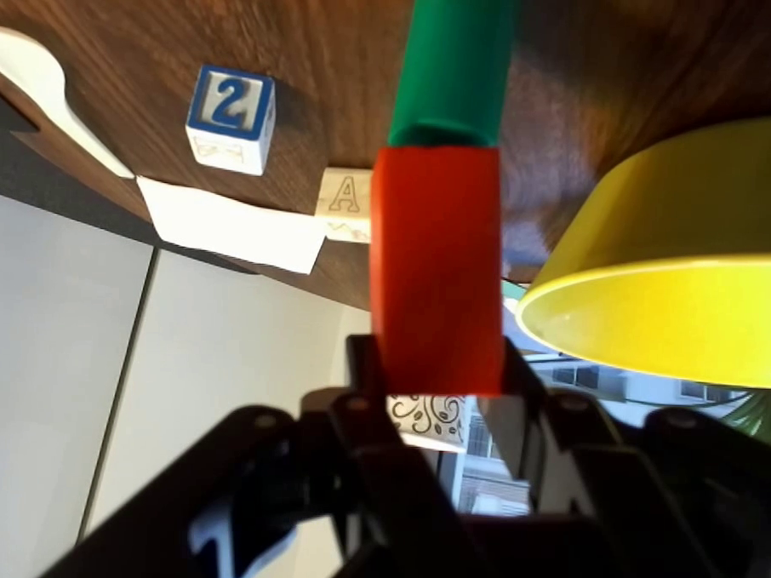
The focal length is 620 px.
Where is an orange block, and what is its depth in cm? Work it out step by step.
Position in the image: (437, 259)
Opposite edges: (432, 148), (439, 394)
Apparent size = √((439 − 432)² + (394 − 148)²) = 246 px
Real size ≈ 5.9 cm
Depth = focal length × real size / apparent size = 620 × 5.9 / 246 = 14.9 cm
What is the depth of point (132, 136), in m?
0.332
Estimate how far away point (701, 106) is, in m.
0.218
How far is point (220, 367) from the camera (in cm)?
177.6
